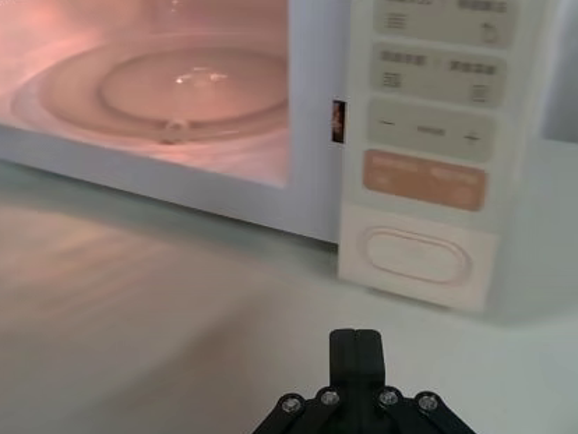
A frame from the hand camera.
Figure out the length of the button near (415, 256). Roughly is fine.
55 mm
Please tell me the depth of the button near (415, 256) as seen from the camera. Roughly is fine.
285 mm
